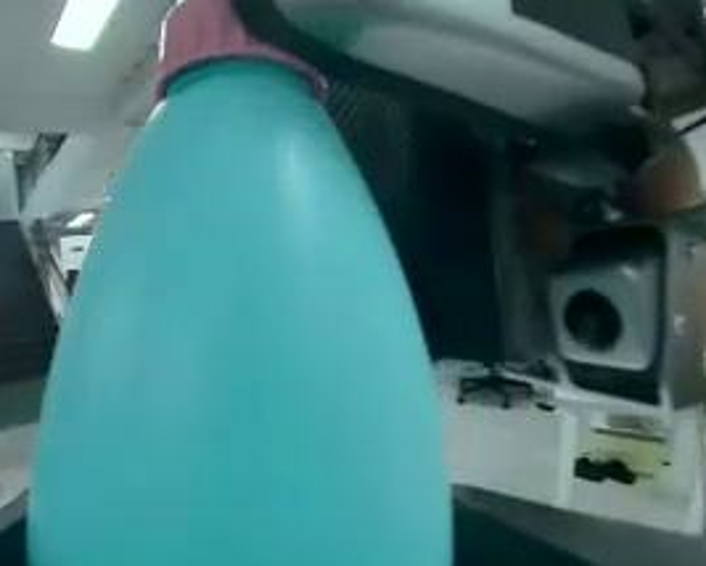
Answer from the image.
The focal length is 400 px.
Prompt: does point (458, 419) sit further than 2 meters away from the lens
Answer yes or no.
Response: yes

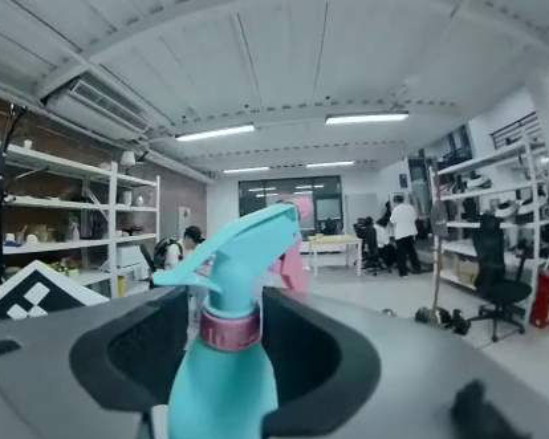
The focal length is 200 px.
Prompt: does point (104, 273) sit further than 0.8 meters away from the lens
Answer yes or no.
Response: yes

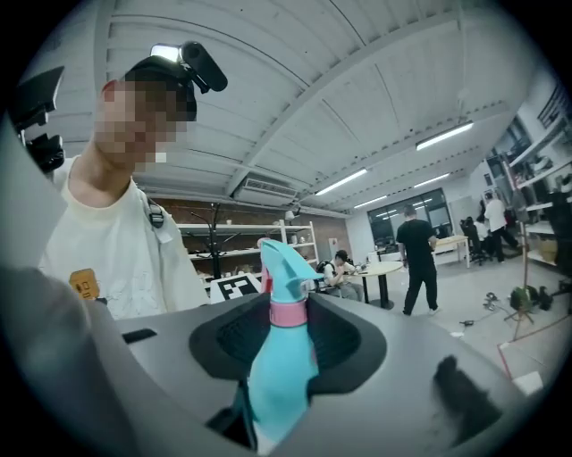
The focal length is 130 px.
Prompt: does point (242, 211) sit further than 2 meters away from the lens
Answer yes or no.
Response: yes

